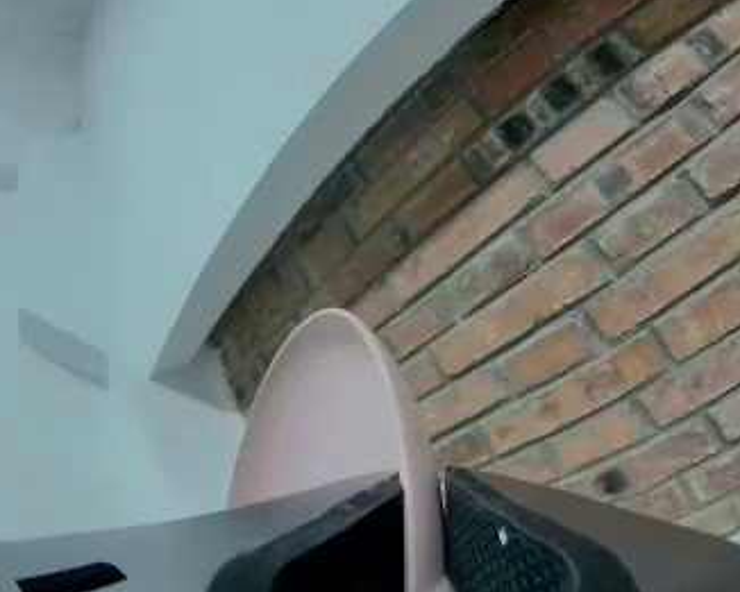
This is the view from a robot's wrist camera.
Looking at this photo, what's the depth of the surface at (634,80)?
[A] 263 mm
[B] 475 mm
[A] 263 mm
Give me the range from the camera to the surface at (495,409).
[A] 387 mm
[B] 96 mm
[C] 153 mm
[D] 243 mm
[A] 387 mm
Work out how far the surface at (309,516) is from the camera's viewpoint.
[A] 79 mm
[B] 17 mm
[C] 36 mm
[A] 79 mm
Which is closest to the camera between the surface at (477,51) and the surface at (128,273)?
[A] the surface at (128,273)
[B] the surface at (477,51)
[B] the surface at (477,51)
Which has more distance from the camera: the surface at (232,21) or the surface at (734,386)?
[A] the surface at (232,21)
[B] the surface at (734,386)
[A] the surface at (232,21)
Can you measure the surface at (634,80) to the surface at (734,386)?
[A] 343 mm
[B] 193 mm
[A] 343 mm
